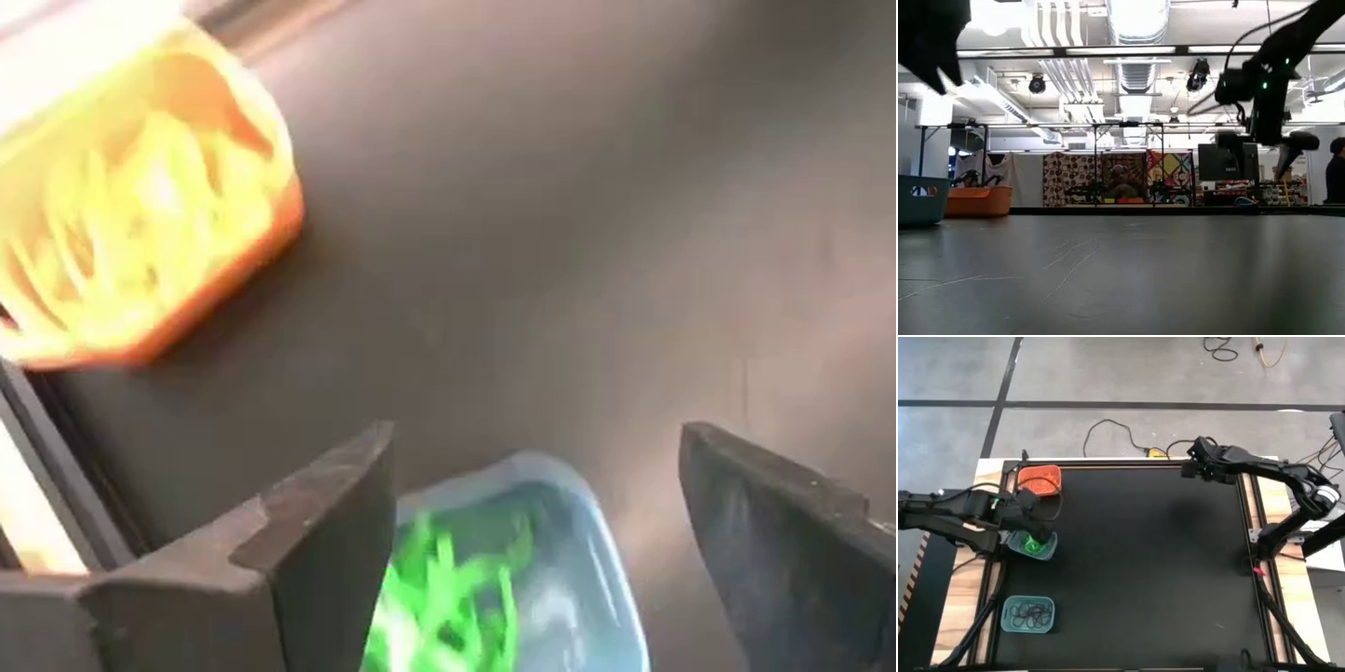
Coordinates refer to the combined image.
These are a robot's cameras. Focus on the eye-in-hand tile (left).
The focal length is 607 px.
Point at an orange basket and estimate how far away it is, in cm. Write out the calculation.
Location: (107, 206)
Edge pixels: (50, 102), (189, 326)
Apparent size = √((189 - 50)² + (326 - 102)²) = 264 px
Actual size ≈ 12.3 cm
Distance = focal length · actual size / apparent size = 607 · 12.3 / 264 = 28.3 cm
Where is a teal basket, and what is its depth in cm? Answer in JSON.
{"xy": [585, 541], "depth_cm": 25.7}
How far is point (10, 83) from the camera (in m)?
0.340
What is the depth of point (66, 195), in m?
0.299
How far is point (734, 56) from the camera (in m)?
0.350
